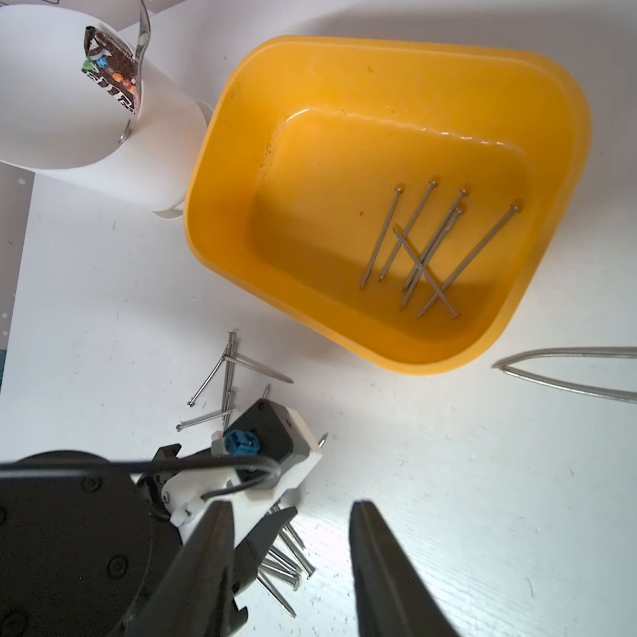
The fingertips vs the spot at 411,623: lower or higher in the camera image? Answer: Higher
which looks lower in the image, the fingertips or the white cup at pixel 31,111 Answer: The fingertips
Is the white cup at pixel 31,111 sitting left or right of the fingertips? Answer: Left
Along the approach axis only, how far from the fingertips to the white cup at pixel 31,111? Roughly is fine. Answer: 27cm
